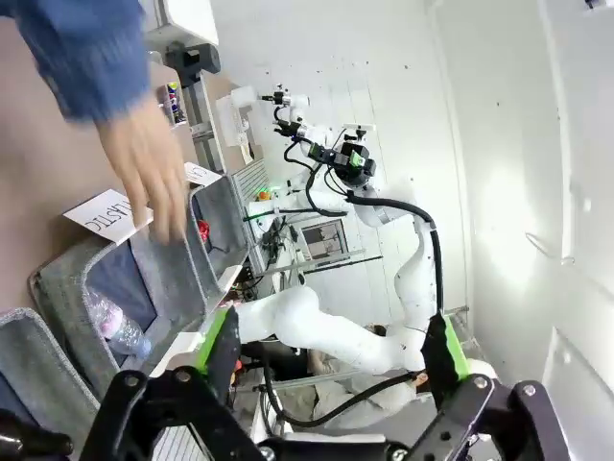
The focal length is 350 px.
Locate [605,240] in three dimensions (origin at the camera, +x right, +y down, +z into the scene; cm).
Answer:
(166.0, 2.8, 142.0)

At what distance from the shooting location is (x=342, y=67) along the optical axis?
10.436 feet

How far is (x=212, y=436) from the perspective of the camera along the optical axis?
2.95 inches

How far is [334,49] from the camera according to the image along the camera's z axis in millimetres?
3127

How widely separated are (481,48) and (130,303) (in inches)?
113.65

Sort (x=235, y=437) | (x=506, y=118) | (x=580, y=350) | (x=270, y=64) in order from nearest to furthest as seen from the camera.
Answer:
1. (x=235, y=437)
2. (x=580, y=350)
3. (x=506, y=118)
4. (x=270, y=64)

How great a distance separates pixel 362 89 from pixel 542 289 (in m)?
2.462

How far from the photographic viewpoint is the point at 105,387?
1.153ft

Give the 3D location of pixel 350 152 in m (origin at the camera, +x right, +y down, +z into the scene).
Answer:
(0.102, -0.194, 0.794)

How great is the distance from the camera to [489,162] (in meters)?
2.697

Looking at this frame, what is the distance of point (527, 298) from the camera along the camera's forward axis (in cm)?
245.0

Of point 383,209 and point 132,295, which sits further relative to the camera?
point 383,209

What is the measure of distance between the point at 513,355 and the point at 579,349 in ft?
3.641

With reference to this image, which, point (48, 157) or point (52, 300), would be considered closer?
point (52, 300)

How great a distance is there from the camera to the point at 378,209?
874mm

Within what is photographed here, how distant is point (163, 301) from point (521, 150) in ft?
8.198

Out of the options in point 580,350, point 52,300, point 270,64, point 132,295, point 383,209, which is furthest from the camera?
point 270,64

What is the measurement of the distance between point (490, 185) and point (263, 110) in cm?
230.0

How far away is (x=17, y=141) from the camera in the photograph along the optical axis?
1.062 feet

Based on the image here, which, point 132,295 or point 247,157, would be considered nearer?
point 132,295

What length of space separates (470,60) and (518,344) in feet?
8.369

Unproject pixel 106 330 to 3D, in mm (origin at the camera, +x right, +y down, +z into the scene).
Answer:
(-278, 132, 417)

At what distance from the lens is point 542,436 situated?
0.065 metres
